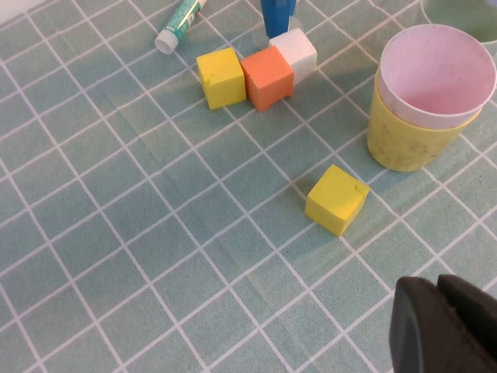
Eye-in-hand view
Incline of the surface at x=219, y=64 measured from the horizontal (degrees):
1
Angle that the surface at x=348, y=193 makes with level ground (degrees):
1
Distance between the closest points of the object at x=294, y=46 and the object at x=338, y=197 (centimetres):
11.0
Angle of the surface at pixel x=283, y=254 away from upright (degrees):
90
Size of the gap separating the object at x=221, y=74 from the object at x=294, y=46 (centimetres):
3.5
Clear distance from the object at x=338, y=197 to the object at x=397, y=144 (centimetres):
3.1
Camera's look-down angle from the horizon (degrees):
64
